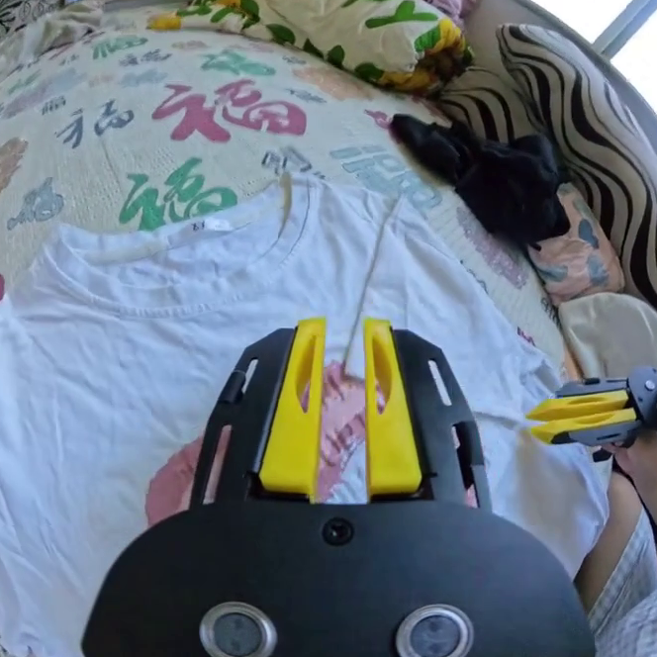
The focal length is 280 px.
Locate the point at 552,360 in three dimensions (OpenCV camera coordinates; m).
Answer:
(0.342, 0.054, 0.340)

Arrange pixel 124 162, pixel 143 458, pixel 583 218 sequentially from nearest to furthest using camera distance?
1. pixel 143 458
2. pixel 124 162
3. pixel 583 218

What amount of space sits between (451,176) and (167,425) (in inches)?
20.82

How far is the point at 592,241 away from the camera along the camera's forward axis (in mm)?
391

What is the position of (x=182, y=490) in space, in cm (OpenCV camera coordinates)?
(-9.1, 9.9, 14.2)

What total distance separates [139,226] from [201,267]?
79mm

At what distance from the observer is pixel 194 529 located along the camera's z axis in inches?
1.86

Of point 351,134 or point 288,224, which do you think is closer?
point 288,224

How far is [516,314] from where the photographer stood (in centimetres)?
34.3

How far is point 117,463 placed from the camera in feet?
0.441

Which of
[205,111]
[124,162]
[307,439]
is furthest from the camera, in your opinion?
[205,111]

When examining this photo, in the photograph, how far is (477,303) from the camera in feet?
1.018

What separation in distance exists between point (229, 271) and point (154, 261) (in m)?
0.062

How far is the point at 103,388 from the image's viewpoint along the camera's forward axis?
0.148m

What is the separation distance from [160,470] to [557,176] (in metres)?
0.678

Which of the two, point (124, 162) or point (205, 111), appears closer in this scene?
point (124, 162)

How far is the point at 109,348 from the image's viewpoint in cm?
15.9

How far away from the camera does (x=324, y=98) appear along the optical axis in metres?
0.427

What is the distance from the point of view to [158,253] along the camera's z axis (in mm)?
198

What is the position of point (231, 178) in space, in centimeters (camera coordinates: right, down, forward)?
(-10.5, -15.5, 25.7)

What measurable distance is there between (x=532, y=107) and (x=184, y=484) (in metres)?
1.065

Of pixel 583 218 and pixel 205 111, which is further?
pixel 583 218

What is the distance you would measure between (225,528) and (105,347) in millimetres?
175
